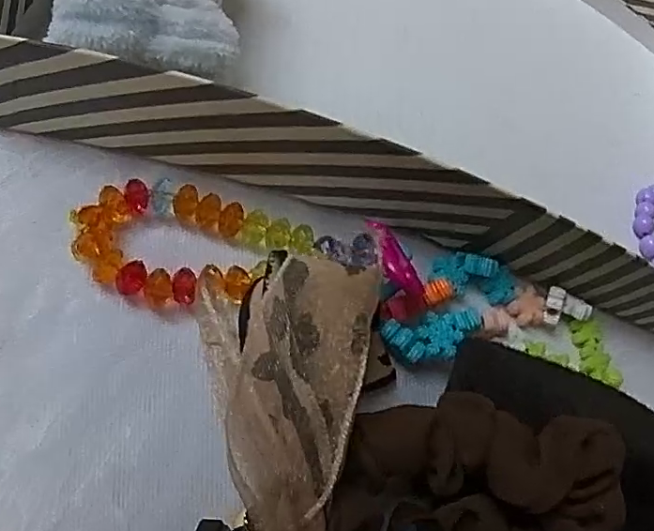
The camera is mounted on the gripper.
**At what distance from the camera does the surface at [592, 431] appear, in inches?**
4 inches, roughly.

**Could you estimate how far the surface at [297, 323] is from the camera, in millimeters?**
Close to 107 millimeters.

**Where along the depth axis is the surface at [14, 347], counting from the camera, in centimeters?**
Approximately 12 centimeters.

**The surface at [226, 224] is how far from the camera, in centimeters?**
That's 15 centimeters.

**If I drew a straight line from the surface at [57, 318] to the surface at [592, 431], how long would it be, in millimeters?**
About 121 millimeters, straight-line.

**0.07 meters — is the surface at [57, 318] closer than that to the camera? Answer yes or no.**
no

